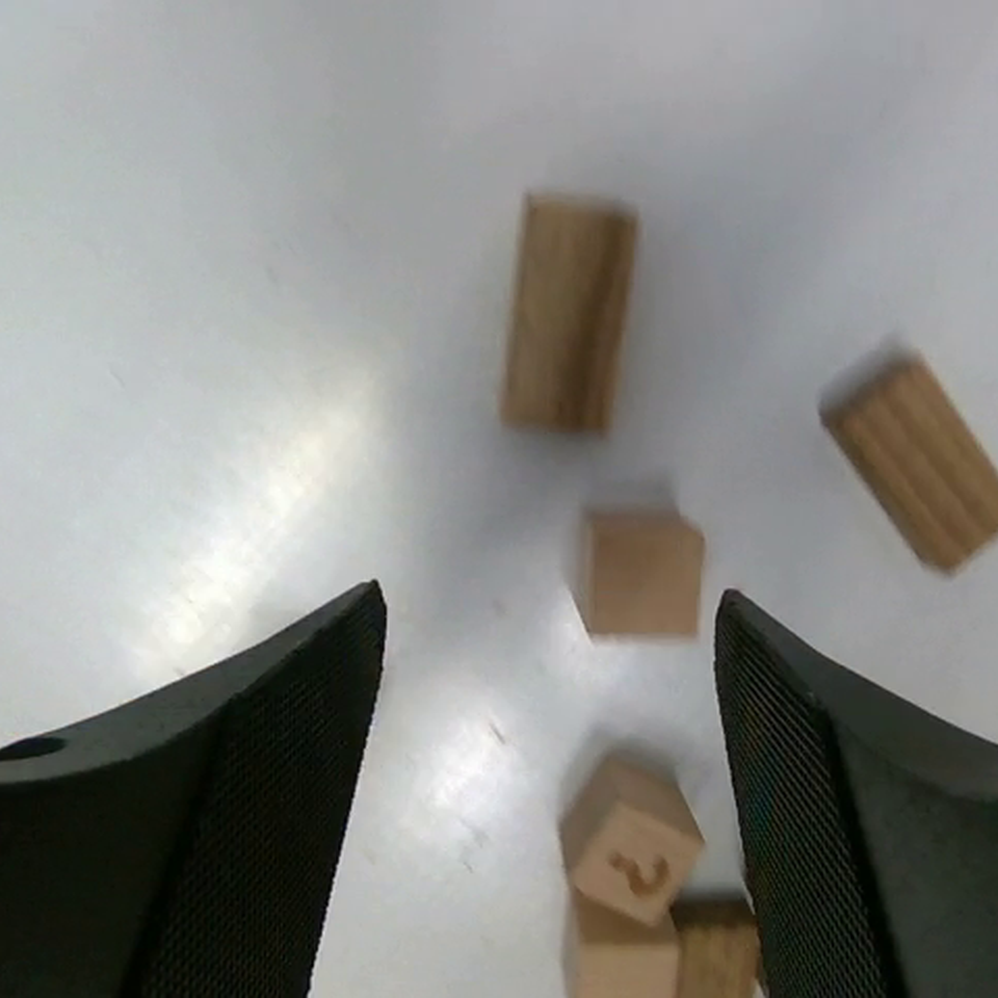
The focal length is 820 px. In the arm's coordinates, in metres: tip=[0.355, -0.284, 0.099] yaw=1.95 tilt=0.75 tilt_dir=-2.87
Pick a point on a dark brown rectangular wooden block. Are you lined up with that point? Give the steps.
Dark brown rectangular wooden block: pixel (576, 244)
Going straight down, the gripper lands at: (529, 522)
Gap right in the picture ≈ 0.011 m
Gap up in the picture ≈ 0.076 m
Picture right, in the arm's axes = (cos(yaw), sin(yaw)) = (cos(1.95), sin(1.95)) = (-0.370, 0.929)
Picture up, in the arm's axes = (-sin(yaw), cos(yaw)) = (-0.929, -0.370)
Move = gap right * picture right + gap up * picture up = 0.011 * (-0.370, 0.929) + 0.076 * (-0.929, -0.370) = (-0.075, -0.018) m
New position = tip + move = (0.355, -0.284) + (-0.075, -0.018) = (0.280, -0.302) m
Length of the move = sqrt((-0.075)^2 + (-0.018)^2) = 0.077 m
Lined up (within 0.02 m)? 0.077 >= 0.02, so no
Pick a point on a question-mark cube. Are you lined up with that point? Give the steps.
Question-mark cube: pixel (633, 841)
Going straight down, the gripper lands at: (529, 522)
Gap right in the picture ≈ 0.028 m
Gap up in the picture ≈ -0.086 m
Picture right, in the arm's axes = (cos(yaw), sin(yaw)) = (cos(1.95), sin(1.95)) = (-0.370, 0.929)
Picture up, in the arm's axes = (-sin(yaw), cos(yaw)) = (-0.929, -0.370)
Move = gap right * picture right + gap up * picture up = 0.028 * (-0.370, 0.929) + (-0.086) * (-0.929, -0.370) = (0.070, 0.058) m
New position = tip + move = (0.355, -0.284) + (0.070, 0.058) = (0.425, -0.226) m
Length of the move = sqrt(0.070^2 + 0.058^2) = 0.091 m
Lined up (within 0.02 m)? 0.091 >= 0.02, so no
